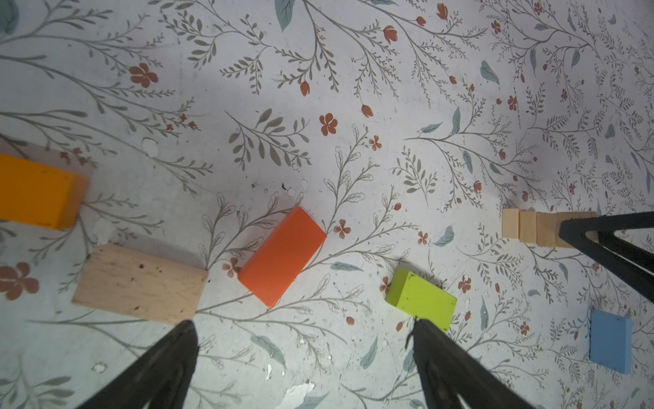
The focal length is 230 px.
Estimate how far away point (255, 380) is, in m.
0.160
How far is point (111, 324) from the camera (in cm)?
13.5
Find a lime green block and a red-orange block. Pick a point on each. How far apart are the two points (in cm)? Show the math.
Lime green block: pixel (421, 299), depth ~ 19.1 cm
Red-orange block: pixel (283, 256), depth ~ 15.5 cm
Difference in the image plane ~ 11.8 cm
Depth difference = 19.1 - 15.5 = 3.6 cm
Straight-line distance = sqrt(difference in the image plane**2 + depth difference**2) = sqrt(11.8**2 + 3.6**2) = 12.3 cm
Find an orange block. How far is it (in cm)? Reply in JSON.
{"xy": [35, 193], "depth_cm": 11.5}
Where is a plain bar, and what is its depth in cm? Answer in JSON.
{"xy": [141, 283], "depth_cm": 12.8}
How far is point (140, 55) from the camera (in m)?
0.145
